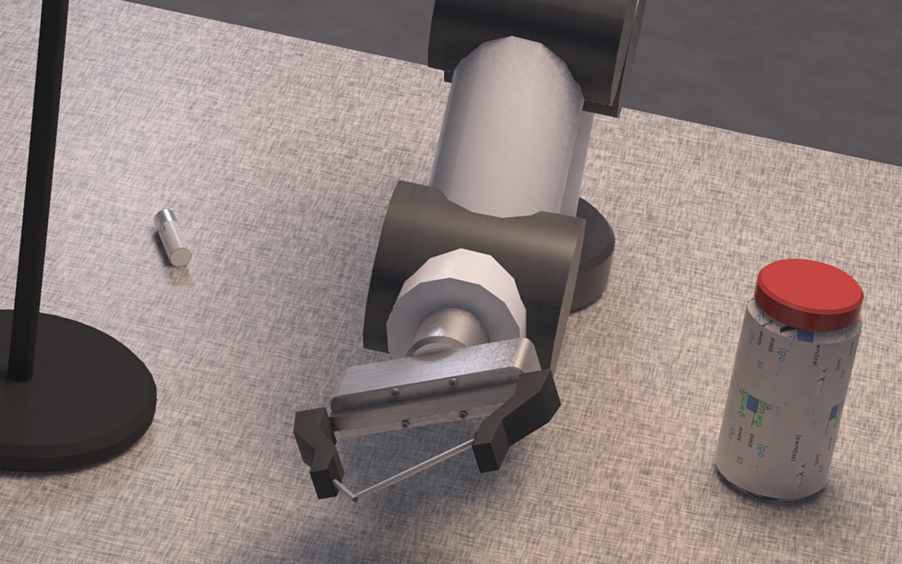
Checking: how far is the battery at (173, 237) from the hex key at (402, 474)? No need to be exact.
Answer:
The distance is about 0.4 metres.
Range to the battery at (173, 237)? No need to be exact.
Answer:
2.4 metres.
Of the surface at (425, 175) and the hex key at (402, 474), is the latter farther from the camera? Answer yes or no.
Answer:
no
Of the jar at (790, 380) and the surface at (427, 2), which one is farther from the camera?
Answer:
Farther: the surface at (427, 2)
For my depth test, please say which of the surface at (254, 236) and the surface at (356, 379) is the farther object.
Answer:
The more distant is the surface at (254, 236).
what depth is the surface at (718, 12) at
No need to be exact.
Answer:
About 5.1 metres.
